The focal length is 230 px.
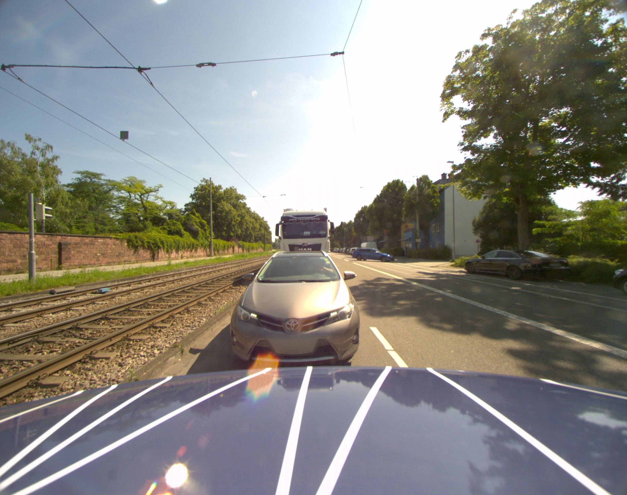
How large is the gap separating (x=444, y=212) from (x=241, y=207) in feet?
157

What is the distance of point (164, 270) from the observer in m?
14.1

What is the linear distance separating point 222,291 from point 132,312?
277cm

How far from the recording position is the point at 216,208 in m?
49.1

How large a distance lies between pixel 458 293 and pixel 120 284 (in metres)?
13.8

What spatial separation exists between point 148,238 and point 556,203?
3325 cm

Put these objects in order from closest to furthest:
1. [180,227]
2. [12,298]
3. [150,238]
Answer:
[12,298] < [150,238] < [180,227]

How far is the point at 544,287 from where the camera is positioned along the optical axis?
9855mm

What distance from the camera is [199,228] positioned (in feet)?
104

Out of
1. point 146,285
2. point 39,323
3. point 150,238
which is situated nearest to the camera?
point 39,323

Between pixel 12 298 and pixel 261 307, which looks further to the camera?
pixel 12 298

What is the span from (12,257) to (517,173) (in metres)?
26.5

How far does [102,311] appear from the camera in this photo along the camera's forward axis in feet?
20.3

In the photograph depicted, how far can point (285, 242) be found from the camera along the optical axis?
37.1 feet

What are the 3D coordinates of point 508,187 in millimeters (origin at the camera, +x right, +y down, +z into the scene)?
(12160, -3723, 14835)

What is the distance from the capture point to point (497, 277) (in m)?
12.9

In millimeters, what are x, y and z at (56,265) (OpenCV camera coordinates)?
(-14665, 1046, 13066)

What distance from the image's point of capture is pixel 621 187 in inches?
868

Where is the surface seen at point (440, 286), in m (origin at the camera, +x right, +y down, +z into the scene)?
(5.09, 1.56, 9.43)

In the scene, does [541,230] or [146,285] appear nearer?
[146,285]

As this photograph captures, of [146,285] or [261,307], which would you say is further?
[146,285]

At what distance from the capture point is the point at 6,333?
14.9 ft

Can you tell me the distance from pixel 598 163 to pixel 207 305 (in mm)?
18963
